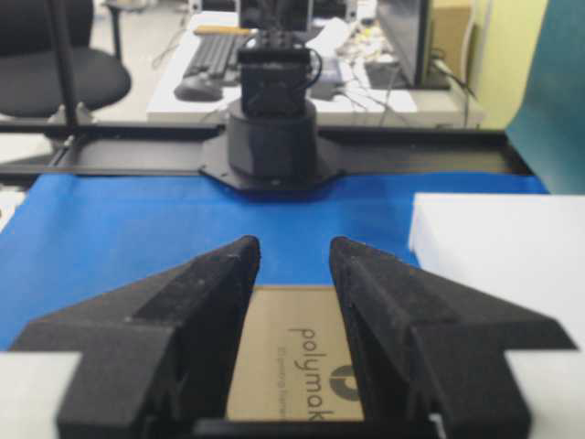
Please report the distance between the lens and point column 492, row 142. about 77 cm
